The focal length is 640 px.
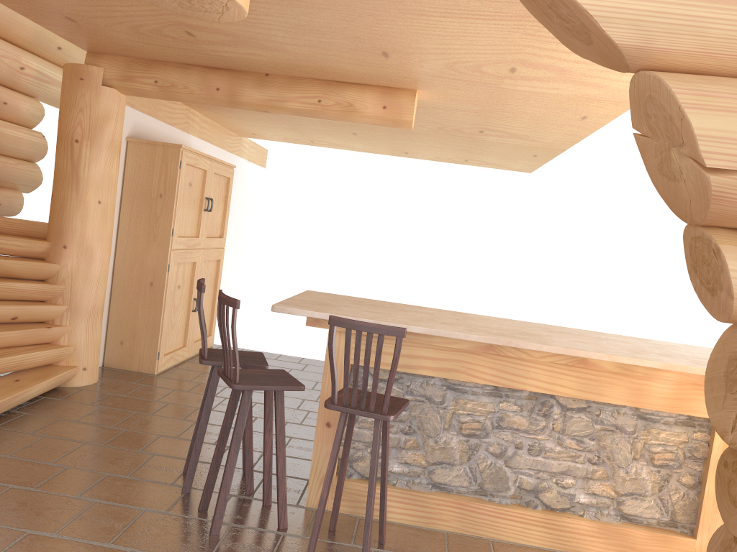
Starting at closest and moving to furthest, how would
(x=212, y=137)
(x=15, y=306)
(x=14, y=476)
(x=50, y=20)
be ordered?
(x=14, y=476)
(x=50, y=20)
(x=15, y=306)
(x=212, y=137)

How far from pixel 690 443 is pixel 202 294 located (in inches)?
122

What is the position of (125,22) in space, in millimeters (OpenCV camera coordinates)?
(-1758, -1836, 4620)

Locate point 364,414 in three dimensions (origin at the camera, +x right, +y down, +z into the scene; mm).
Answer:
(-20, 709, 3268)

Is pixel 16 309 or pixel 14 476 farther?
pixel 16 309

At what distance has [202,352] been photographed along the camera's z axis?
406 cm

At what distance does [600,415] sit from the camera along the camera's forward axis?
3883 mm

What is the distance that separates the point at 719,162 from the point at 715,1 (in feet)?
1.77

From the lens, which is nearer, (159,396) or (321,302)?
(321,302)

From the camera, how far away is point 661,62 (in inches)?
87.6

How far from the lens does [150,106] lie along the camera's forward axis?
22.9ft

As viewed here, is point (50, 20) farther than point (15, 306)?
No

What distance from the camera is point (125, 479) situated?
13.3 ft

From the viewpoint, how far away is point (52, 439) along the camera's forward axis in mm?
4563

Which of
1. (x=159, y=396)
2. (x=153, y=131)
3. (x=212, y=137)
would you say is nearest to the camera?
(x=159, y=396)

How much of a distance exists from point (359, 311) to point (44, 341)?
324cm

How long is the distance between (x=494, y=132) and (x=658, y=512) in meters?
4.34

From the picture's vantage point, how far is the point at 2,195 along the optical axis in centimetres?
658

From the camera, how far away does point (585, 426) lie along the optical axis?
12.7 ft

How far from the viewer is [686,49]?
2166 millimetres

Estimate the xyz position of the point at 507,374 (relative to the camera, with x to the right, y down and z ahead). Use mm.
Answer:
(840, 600, 3869)

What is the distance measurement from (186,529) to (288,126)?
609cm

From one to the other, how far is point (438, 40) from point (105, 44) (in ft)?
9.85
